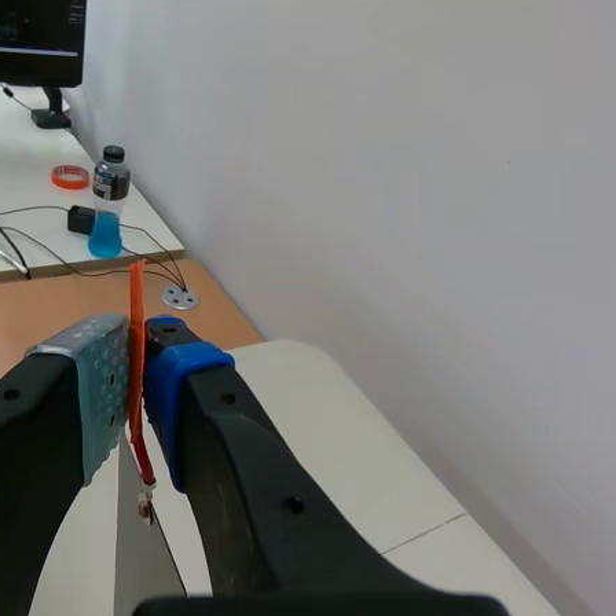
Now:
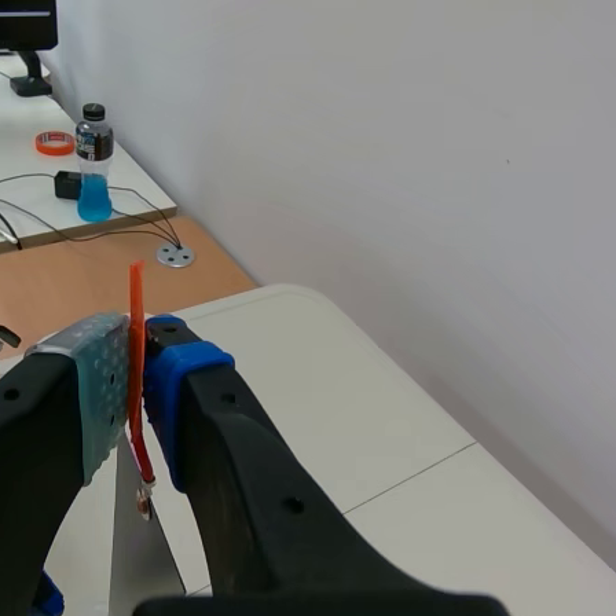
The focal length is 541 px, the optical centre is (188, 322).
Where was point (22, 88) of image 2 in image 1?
[42, 121]
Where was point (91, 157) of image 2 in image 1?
[107, 196]
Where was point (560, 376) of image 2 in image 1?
[549, 452]
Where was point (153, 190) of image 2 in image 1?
[163, 232]
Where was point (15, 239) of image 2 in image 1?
[25, 269]
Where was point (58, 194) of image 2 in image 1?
[70, 227]
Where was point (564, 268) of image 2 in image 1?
[558, 350]
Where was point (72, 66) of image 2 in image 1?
[92, 103]
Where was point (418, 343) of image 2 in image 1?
[413, 406]
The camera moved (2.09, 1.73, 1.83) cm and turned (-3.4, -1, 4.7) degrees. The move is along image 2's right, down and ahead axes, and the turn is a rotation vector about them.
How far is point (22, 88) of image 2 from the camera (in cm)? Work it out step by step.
In image 1: (42, 121)
Lens distortion: small
With the camera's turn undone = (42, 121) rotated by (3.4, 1, -4.7) degrees = (31, 97)
Shift in x = 31 - 22 = 9 px, too small to triangulate
Estimated depth ≈ 144.9 cm
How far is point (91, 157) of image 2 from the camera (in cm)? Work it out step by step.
In image 1: (107, 196)
Lens distortion: small
With the camera's turn undone = (107, 196) rotated by (3.4, 1, -4.7) degrees = (104, 169)
Shift in x = 104 - 91 = 13 px
Pixels from centre = 104 - 188 = -84 px
Depth = (focal length · move right - pixels from centre · move ahead) / shift = (541 · 2.09 - (-84) · 1.83) / 13 = (1130.69 - (-153.72)) / 13 = 1284.41 / 13 = 98.8 cm
